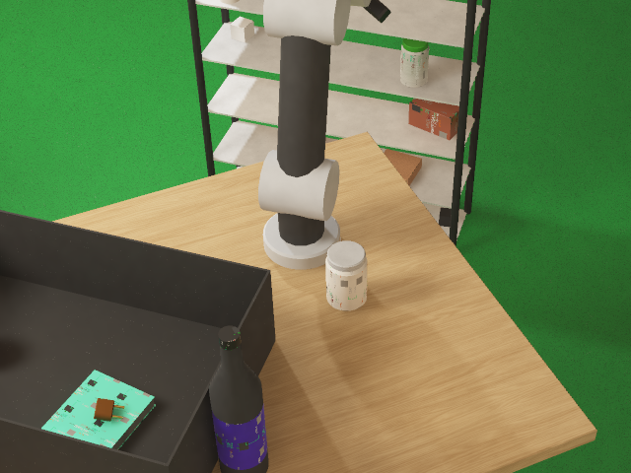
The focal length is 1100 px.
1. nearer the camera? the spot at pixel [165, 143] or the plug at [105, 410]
plug at [105, 410]
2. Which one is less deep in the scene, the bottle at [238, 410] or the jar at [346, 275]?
bottle
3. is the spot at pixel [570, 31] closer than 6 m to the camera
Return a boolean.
True
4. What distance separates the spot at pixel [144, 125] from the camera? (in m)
3.63
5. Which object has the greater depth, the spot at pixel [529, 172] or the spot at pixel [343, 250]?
spot at pixel [529, 172]
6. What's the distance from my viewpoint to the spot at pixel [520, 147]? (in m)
3.50
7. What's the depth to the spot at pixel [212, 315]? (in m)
1.90
